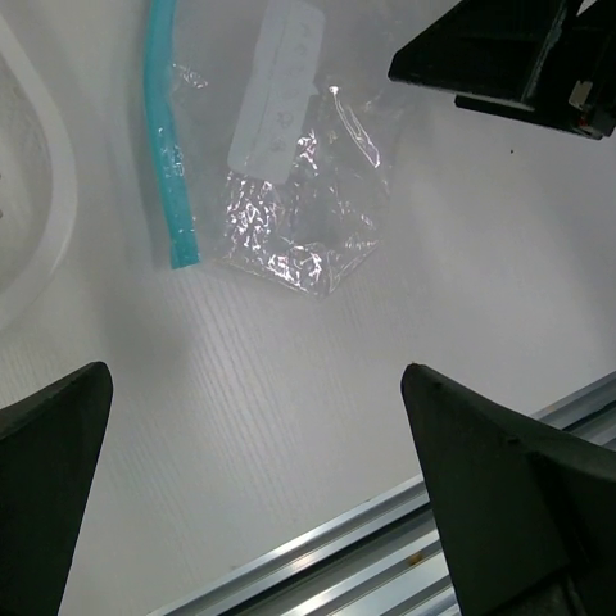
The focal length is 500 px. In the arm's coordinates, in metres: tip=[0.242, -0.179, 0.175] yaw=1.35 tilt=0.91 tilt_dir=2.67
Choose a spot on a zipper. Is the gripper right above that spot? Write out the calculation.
Zipper: at (164, 154)
Where the gripper would land: (178, 345)
Gap right in the picture ~ -0.011 m
Gap up in the picture ~ 0.114 m
Picture right, in the arm's axes = (cos(yaw), sin(yaw)) = (cos(1.35), sin(1.35)) = (0.219, 0.976)
Picture up, in the arm's axes = (-sin(yaw), cos(yaw)) = (-0.976, 0.219)
Move = gap right * picture right + gap up * picture up = -0.011 * (0.219, 0.976) + 0.114 * (-0.976, 0.219) = (-0.114, 0.014) m
New position = tip + move = (0.242, -0.179) + (-0.114, 0.014) = (0.128, -0.165) m
Distance to move = sqrt((-0.114)**2 + 0.014**2) = 0.115 m
Lined up (within 0.02 m)? 0.115 >= 0.02, so no
